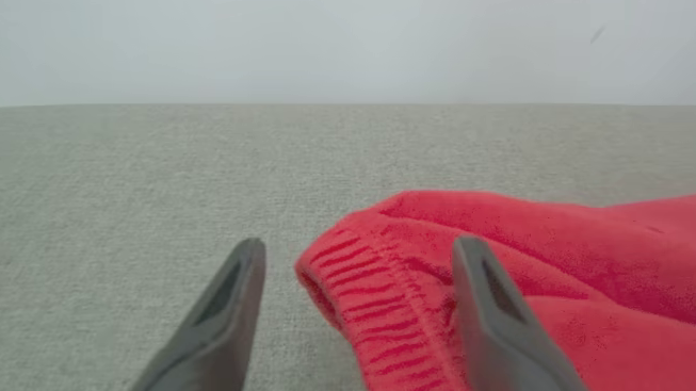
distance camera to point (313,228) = 9.0 inches.
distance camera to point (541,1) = 19.0 inches.
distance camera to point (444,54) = 19.9 inches.
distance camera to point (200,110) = 13.7 inches.
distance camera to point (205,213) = 9.4 inches.
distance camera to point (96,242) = 8.8 inches.
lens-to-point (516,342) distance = 3.1 inches.
